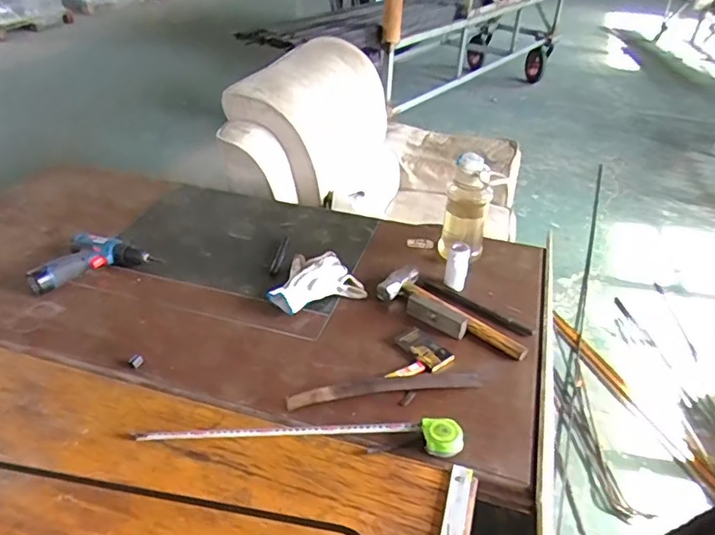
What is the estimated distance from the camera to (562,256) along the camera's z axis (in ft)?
8.610

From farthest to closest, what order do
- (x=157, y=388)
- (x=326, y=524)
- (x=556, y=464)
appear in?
(x=556, y=464) → (x=157, y=388) → (x=326, y=524)

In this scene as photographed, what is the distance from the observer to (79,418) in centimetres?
86.9

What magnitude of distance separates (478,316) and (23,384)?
0.811m

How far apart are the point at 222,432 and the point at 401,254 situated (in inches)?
23.88

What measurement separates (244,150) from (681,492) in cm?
161.7

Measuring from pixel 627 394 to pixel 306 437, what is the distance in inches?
60.56

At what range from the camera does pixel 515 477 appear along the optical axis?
0.818 m

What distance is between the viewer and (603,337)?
2.181 m

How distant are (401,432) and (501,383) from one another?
0.217m

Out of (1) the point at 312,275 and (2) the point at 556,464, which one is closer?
(1) the point at 312,275

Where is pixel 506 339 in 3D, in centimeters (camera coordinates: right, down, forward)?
(28.0, 13.6, 104.5)

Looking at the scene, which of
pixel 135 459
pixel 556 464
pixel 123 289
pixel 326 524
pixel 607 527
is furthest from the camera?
pixel 556 464

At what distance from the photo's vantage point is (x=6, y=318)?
1.065 metres

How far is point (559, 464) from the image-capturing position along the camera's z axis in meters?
1.705

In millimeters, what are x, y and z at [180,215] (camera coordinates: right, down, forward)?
(-429, -125, 1355)

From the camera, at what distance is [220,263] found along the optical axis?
1206 millimetres

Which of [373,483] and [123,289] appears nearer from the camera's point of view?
[373,483]

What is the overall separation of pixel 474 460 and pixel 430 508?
0.367ft

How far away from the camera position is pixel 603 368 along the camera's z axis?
80.84 inches

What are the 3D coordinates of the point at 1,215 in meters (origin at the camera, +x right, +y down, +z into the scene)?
(-0.862, -0.127, 1.350)

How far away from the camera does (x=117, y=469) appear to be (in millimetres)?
802

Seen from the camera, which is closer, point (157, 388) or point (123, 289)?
point (157, 388)
